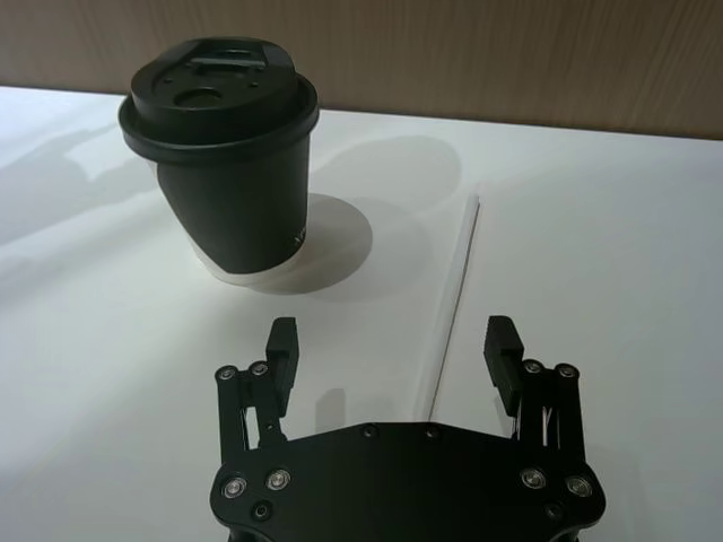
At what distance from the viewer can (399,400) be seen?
0.206m

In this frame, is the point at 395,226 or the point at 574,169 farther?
the point at 574,169

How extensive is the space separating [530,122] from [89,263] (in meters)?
0.359

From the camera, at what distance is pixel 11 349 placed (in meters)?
0.224

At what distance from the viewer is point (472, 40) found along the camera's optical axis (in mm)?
350

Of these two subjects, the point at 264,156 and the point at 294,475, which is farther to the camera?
the point at 264,156

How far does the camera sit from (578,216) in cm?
30.2

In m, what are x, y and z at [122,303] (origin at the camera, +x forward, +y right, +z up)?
(0.246, -0.135, -0.019)

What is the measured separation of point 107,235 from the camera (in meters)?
0.285

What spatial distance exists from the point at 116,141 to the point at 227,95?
23.3 centimetres

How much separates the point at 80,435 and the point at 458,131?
33.9 cm

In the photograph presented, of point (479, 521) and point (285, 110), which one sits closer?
point (479, 521)

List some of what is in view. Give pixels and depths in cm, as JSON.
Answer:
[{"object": "straw", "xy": [458, 283], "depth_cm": 25.7}]

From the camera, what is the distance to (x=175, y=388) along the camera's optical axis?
209 mm

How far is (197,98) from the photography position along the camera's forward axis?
18.9 centimetres

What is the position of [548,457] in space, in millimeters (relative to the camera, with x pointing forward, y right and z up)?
(109, 46, -47)

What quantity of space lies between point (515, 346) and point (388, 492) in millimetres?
78

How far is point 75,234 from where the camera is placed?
28.5 cm
